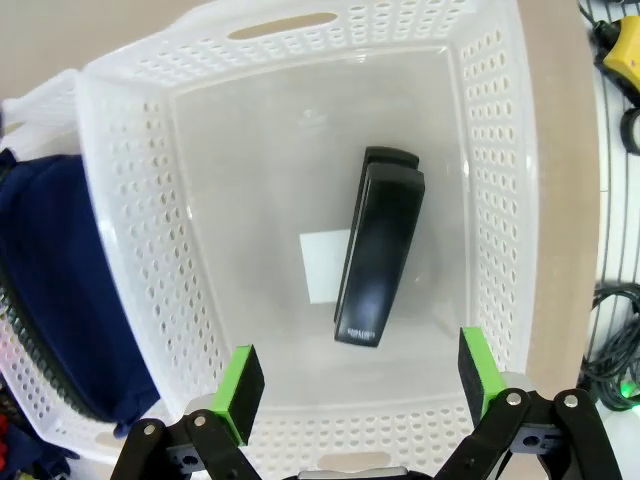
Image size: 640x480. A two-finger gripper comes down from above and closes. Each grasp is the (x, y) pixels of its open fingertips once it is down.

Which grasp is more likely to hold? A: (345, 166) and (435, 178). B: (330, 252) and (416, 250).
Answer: B

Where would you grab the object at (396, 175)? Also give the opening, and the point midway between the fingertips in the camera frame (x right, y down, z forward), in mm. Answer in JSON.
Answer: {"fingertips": [[331, 244], [415, 260]], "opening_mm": 51, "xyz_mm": [31, 4, 213]}

